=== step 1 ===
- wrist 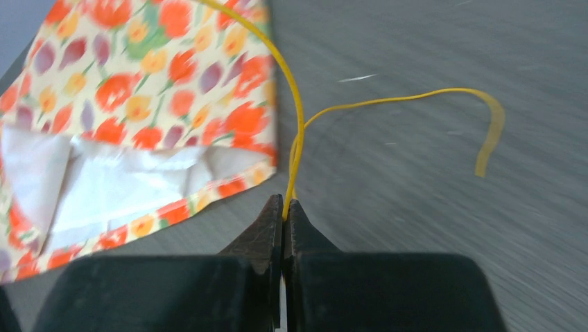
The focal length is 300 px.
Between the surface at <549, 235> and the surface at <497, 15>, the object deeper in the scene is the surface at <497, 15>.
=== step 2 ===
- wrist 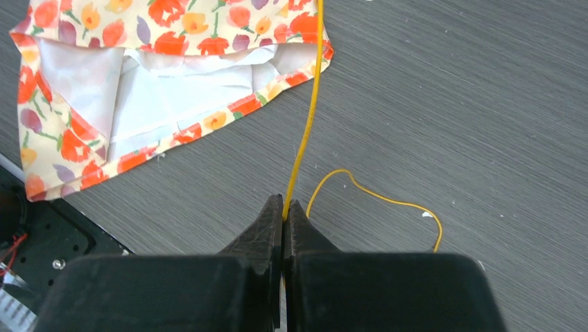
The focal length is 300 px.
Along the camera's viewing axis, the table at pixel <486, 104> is 30.1 centimeters out.
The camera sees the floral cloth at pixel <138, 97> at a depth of 32.9 centimeters.
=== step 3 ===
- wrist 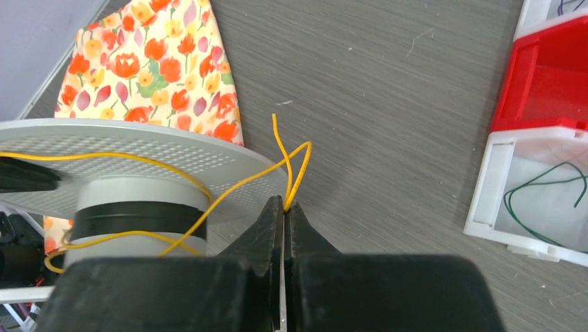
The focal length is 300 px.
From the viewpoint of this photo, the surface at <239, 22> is 48.8 centimeters away.
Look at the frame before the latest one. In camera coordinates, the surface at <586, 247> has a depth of 27.0 centimeters.
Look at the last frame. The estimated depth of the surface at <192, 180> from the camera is 17.4 centimeters.
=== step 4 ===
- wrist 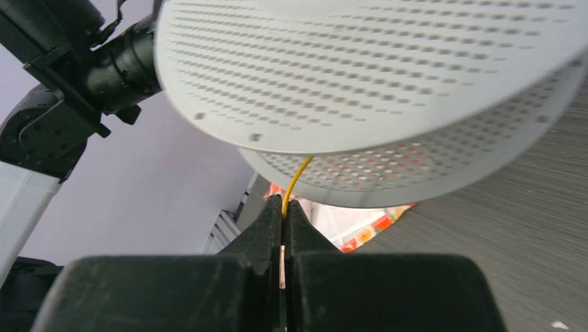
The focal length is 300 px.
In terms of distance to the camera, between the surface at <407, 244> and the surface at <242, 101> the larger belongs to the surface at <407, 244>.
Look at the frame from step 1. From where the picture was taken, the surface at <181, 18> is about 29.9 centimeters away.
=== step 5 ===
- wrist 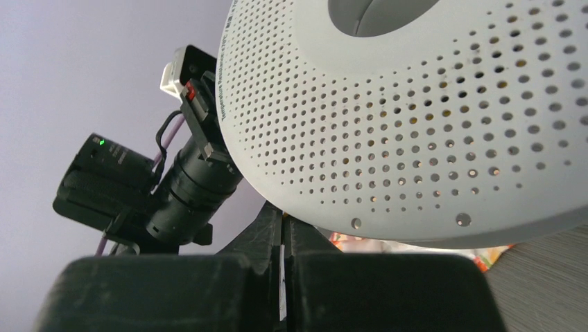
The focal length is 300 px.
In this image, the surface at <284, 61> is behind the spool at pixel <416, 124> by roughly 3.9 centimeters.
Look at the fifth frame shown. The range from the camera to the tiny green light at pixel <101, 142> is 24.1 centimeters.
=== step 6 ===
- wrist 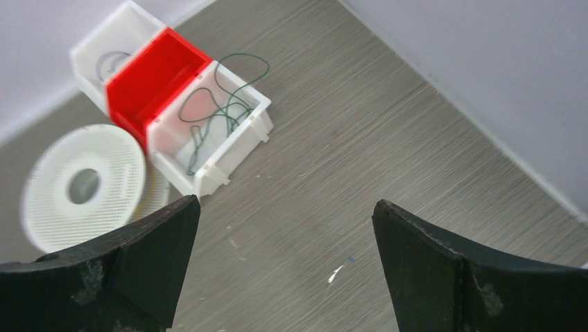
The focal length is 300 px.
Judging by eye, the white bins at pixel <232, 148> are 41.5 centimeters from the camera.
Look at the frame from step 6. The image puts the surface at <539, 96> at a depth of 34.6 centimeters.
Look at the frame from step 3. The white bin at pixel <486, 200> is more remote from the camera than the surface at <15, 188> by 17.0 centimeters.
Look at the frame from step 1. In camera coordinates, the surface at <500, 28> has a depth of 21.1 centimeters.
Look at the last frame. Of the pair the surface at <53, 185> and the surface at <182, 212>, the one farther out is the surface at <53, 185>.
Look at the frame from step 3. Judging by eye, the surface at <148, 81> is 47.7 centimeters from the camera.
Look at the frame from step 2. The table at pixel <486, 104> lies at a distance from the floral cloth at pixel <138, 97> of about 36.6 centimeters.
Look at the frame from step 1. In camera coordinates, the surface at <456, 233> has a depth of 18.9 centimeters.
